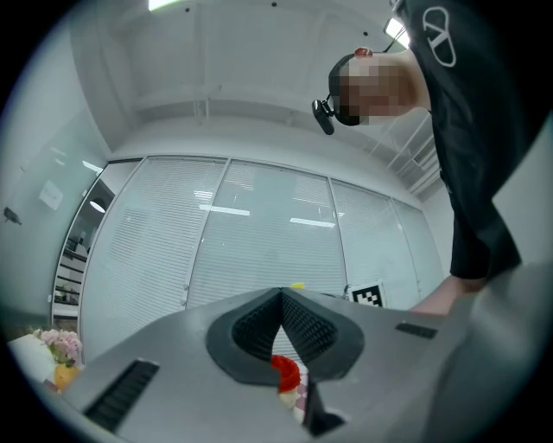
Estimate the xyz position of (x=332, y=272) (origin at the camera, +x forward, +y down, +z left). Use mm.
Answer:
(850, 373, -396)

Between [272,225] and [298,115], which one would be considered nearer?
[272,225]

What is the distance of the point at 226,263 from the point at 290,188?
0.813 m

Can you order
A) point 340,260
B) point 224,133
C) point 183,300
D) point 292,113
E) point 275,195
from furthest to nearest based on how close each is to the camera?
1. point 292,113
2. point 224,133
3. point 275,195
4. point 340,260
5. point 183,300

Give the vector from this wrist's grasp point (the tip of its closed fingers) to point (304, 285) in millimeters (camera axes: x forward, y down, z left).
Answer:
(671, 363, -172)

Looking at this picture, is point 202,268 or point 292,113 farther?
point 292,113

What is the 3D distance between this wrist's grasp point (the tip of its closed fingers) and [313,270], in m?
0.818

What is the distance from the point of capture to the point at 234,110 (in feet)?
5.229

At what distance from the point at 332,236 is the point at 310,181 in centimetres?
59.1

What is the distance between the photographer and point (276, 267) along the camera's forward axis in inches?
31.78

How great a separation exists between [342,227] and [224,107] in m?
2.317

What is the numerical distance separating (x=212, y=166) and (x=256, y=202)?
1.971 ft

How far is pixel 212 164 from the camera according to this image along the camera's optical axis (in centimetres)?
113.9

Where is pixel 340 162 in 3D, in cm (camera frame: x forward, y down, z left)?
(155.0, -78.1, -85.6)

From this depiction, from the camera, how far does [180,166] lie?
1063mm

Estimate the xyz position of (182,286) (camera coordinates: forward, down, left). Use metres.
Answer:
(0.634, 0.399, 0.565)

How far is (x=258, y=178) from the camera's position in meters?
1.139

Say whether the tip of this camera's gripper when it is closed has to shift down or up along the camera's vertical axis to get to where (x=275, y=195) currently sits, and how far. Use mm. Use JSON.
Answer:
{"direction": "up", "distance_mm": 269}

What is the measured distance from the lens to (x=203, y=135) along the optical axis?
132.7cm

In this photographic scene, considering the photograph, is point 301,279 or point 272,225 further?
point 272,225

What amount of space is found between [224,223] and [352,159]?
1927mm

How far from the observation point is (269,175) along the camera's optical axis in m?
1.180

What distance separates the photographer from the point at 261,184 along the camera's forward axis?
1109 mm

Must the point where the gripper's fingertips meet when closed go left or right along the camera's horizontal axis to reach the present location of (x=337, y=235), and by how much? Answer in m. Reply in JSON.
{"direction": "right", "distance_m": 0.490}

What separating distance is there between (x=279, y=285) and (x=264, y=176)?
0.907 meters

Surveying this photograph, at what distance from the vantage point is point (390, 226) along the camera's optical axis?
1206mm

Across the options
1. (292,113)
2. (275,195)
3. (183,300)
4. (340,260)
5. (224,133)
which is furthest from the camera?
(292,113)
